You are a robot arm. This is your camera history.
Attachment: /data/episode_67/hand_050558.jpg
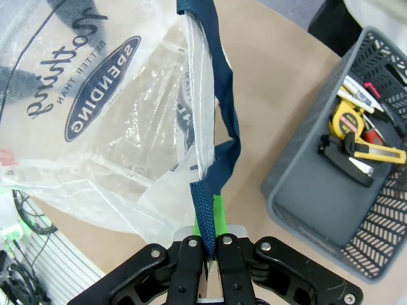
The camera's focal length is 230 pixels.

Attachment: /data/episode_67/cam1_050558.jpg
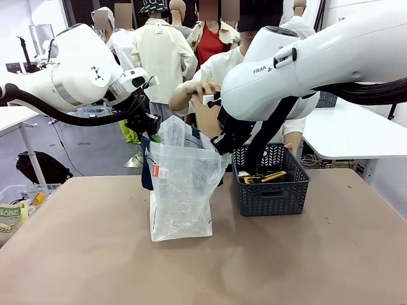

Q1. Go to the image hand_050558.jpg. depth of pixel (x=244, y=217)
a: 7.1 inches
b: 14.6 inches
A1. b

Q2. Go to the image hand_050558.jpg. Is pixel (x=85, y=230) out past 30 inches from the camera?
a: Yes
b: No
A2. b

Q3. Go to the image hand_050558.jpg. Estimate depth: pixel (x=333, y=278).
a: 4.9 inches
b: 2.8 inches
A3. b

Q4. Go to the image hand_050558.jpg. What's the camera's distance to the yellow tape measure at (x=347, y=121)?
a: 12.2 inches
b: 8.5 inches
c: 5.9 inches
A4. a

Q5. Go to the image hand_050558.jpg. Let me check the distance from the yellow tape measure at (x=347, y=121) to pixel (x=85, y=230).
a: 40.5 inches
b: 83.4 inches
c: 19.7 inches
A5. c

